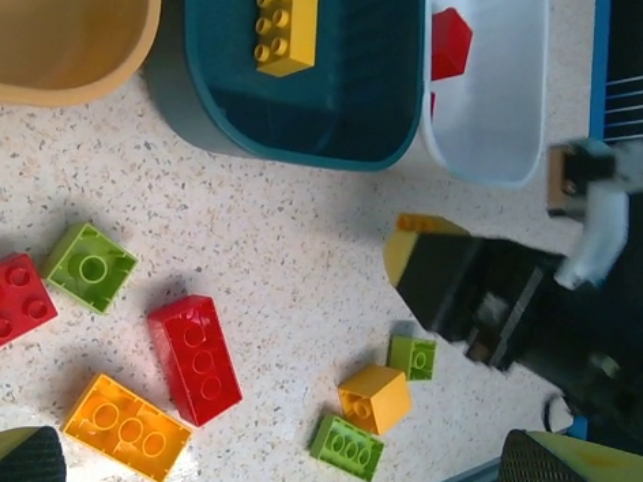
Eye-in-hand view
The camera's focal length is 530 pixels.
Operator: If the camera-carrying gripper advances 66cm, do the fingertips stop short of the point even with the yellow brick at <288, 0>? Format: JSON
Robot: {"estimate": false}
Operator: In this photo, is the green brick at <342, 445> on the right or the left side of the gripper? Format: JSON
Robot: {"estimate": "right"}
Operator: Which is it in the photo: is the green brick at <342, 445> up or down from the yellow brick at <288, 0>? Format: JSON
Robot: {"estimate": "down"}
